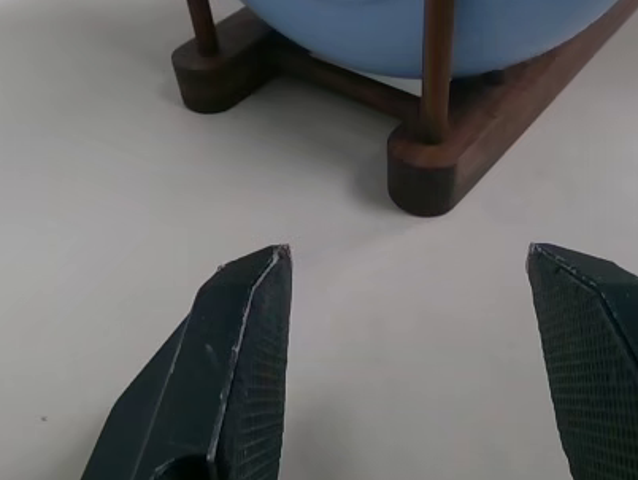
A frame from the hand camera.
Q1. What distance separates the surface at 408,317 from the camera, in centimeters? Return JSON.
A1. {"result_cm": 16.3}

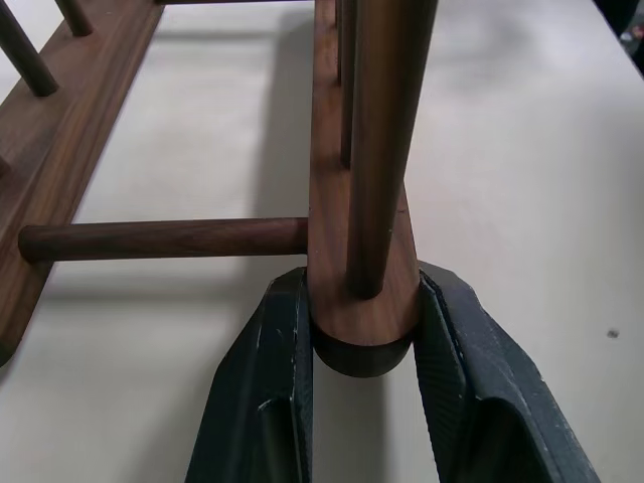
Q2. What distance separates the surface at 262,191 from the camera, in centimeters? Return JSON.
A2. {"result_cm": 14.3}

